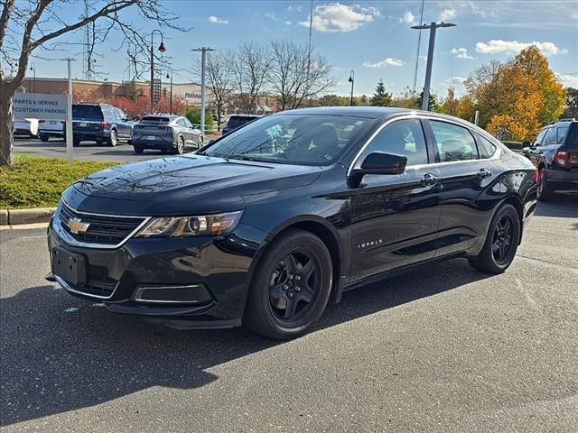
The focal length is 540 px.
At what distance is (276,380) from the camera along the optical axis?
10.4ft

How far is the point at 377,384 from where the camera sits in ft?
10.4

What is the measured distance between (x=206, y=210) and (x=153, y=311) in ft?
2.21

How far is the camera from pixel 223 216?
323 cm

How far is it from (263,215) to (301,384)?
104cm

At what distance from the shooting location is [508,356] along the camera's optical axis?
142 inches

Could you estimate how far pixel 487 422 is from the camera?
110 inches

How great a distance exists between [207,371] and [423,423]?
128cm

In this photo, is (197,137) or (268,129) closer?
(268,129)

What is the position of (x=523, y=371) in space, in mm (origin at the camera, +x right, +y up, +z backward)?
(1484, -981, -3404)

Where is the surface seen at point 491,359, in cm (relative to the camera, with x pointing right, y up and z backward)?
(134, -95, -356)

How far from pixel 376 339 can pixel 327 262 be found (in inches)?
25.8

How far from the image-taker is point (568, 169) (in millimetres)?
10695

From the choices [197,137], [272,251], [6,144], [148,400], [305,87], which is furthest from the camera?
[305,87]

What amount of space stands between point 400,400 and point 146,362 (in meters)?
1.54

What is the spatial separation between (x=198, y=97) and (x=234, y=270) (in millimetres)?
78371

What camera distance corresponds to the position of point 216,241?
10.4 ft

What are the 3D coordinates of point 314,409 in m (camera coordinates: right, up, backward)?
(0.14, -1.03, -2.87)

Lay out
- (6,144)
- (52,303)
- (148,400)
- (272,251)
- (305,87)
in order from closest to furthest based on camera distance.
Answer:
1. (148,400)
2. (272,251)
3. (52,303)
4. (6,144)
5. (305,87)

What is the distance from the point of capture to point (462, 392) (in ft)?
10.2

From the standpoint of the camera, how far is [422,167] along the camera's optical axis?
4.51 metres

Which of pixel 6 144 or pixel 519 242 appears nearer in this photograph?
pixel 519 242

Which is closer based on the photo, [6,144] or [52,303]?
[52,303]
